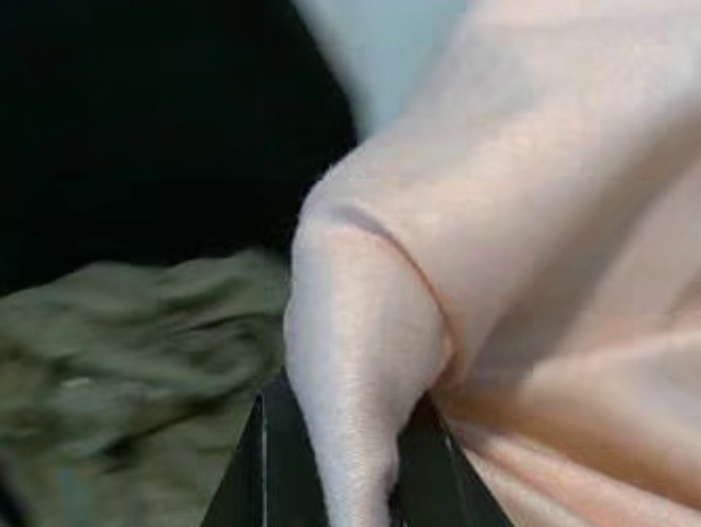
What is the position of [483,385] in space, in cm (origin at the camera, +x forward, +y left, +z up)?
(11.2, -1.7, -1.6)

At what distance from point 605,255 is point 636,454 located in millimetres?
26

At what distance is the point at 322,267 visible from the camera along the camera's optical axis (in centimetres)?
9.0

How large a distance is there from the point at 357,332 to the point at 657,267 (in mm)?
54

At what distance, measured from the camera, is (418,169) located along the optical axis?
0.098m

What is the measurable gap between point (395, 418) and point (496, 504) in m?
0.012

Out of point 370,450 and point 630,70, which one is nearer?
point 370,450

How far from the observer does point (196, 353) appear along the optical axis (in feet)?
3.588

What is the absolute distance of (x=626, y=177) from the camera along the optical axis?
10.8 cm

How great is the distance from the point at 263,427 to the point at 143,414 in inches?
40.13

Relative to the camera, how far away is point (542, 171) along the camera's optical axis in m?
0.100

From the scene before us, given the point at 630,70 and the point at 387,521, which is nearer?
the point at 387,521

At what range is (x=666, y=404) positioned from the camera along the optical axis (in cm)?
11.6

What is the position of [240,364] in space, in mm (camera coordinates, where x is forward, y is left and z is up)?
(1094, 144, -129)

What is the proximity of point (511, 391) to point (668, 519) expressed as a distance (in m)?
0.023

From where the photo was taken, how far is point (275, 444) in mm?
82

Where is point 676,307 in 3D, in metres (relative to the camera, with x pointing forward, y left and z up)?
(0.122, -0.044, -0.006)

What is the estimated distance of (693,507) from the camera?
0.356ft

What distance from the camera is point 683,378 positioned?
0.118m

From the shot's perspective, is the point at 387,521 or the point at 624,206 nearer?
the point at 387,521
